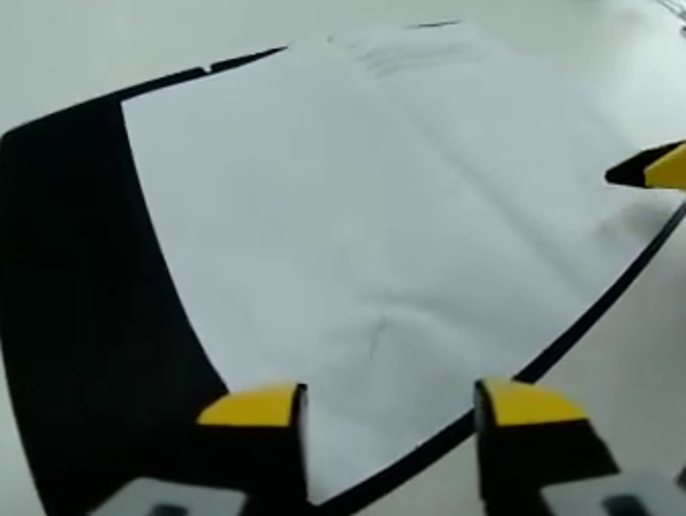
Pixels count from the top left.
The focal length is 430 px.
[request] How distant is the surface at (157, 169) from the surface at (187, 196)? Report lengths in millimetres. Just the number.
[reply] 33
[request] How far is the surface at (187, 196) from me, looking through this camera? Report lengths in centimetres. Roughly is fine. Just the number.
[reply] 24
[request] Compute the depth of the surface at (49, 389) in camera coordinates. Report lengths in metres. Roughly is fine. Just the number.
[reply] 0.17
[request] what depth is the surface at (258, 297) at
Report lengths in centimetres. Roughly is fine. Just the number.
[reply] 21
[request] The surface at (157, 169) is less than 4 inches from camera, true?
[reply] No
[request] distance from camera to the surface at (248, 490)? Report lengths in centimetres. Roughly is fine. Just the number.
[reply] 7
